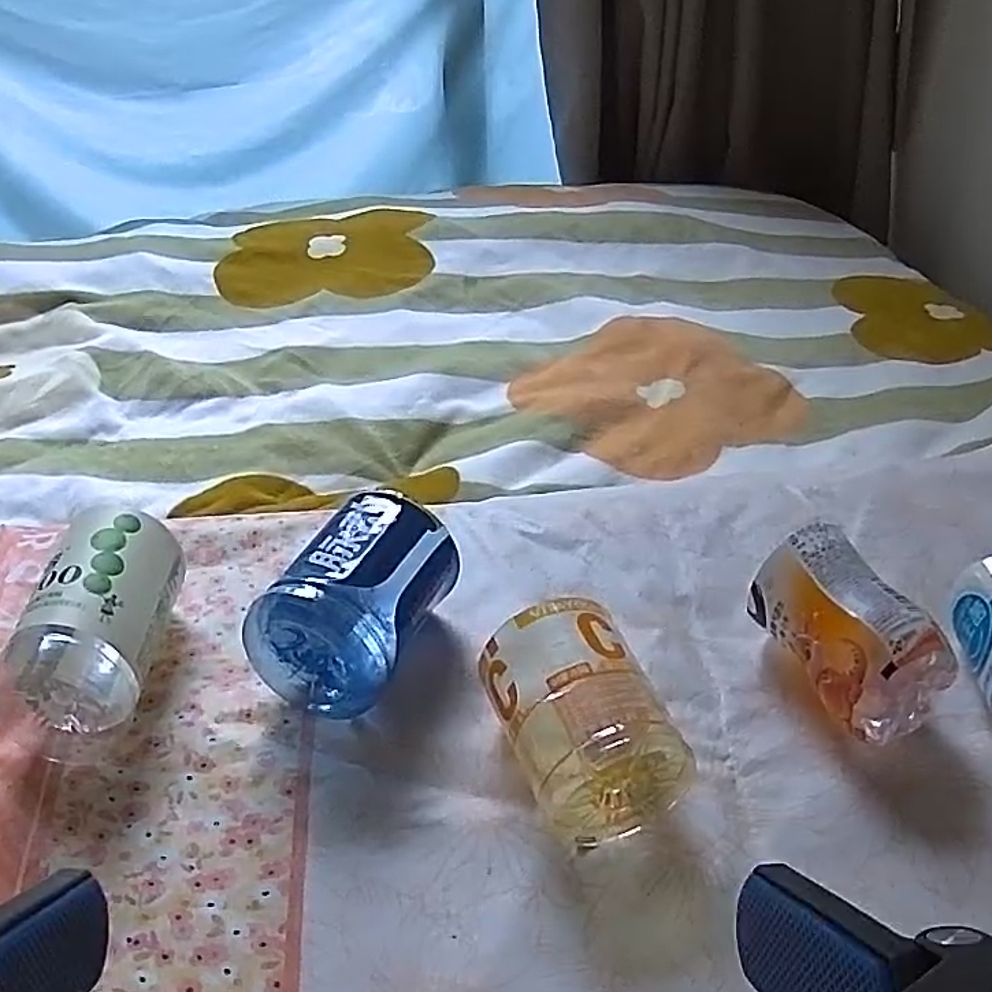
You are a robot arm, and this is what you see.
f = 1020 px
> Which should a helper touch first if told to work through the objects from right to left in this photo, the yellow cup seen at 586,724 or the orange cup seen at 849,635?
the orange cup
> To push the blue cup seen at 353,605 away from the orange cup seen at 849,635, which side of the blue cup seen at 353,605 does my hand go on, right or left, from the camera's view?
right
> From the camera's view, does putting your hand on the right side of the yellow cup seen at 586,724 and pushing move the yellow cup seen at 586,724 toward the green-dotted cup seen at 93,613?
yes
